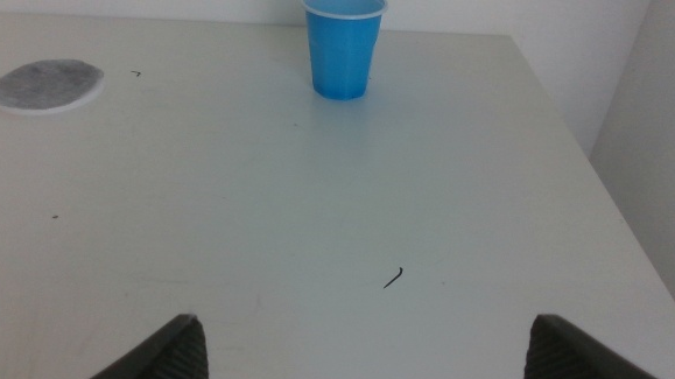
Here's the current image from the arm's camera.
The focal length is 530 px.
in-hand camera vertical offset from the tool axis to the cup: 6.7 cm up.
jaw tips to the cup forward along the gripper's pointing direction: 33.8 cm.
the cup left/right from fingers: 0.7 cm left.
